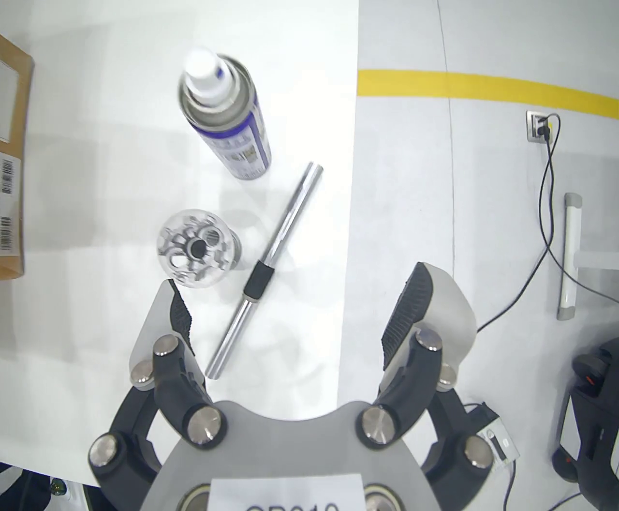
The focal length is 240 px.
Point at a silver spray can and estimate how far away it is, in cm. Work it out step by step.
Pixel: (226, 121)
Edges: (189, 123), (258, 105)
Apparent size = √((258 - 189)² + (123 - 105)²) = 71 px
Physical size ≈ 4.0 cm
Distance from the camera = focal length × physical size / apparent size = 240 × 4.0 / 71 = 13.5 cm
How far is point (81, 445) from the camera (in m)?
0.25
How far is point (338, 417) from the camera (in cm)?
6.4
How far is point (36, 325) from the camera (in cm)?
23.9
